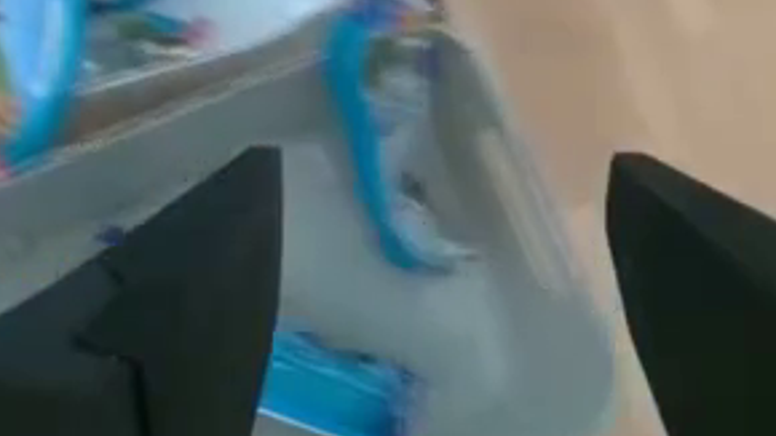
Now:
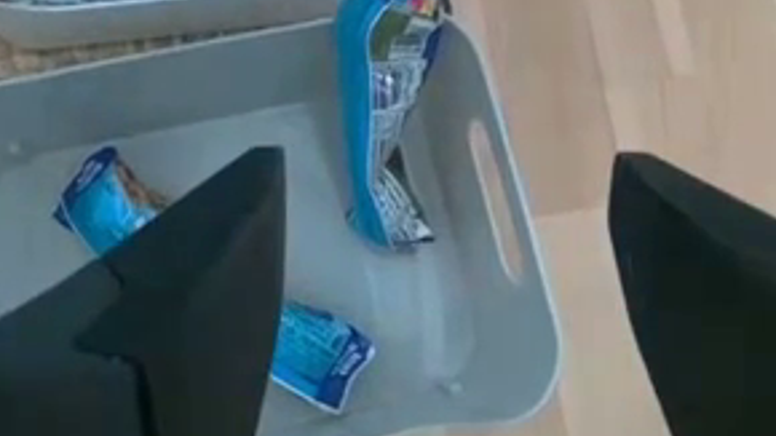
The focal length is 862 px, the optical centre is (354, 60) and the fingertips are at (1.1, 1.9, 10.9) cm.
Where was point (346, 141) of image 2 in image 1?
[357, 173]
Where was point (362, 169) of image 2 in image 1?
[379, 199]
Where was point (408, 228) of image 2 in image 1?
[436, 248]
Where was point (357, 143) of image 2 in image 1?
[368, 173]
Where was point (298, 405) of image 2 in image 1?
out of view
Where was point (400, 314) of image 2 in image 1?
[446, 339]
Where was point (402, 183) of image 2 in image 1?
[426, 207]
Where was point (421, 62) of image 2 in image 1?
[421, 82]
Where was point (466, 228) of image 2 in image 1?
[499, 242]
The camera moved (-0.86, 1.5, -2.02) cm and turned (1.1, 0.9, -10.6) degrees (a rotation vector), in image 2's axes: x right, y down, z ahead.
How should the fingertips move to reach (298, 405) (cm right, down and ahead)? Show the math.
Match in image 1: out of view, so can't triangulate
Depth ≈ 32.0 cm
Right of the camera = (x − centre x) × depth ÷ focal length = (298 − 354) × 32.0 ÷ 862 = -2.1 cm
Down from the camera = (y − centre y) × depth ÷ focal length = (405 − 60) × 32.0 ÷ 862 = 12.8 cm
From the fingertips = (right, down, depth) − fingertips = (-2.1, 12.8, 32.0) − (1.1, 1.9, 10.9) = (-3.2, 10.9, 21.1) cm
Between the fingers? no
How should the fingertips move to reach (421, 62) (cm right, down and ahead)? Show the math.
Match in image 1: (421, 82)
Lens distortion: small
With the camera's turn undone = (421, 82) rotated by (-1.1, -0.9, 10.6) degrees = (401, 109)
Disparity in y = 109 − 62 = 47 px
Pixels from centre = 109 − 60 = 49 px
Depth = (focal length × move down − pixels from centre × move ahead) ÷ disparity = (862 × 1.5 − 49 × (-2.02)) ÷ 47 = (1293 − (-98.98)) ÷ 47 = 1391.98 ÷ 47 = 29.6 cm
Right of the camera = (x − centre x) × depth ÷ focal length = (421 − 354) × 29.6 ÷ 862 = 2.3 cm
Down from the camera = (y − centre y) × depth ÷ focal length = (62 − 60) × 29.6 ÷ 862 = 0.1 cm
From the fingertips = (right, down, depth) − fingertips = (2.3, 0.1, 29.6) − (1.1, 1.9, 10.9) = (1.2, -1.8, 18.7) cm
Between the fingers? no
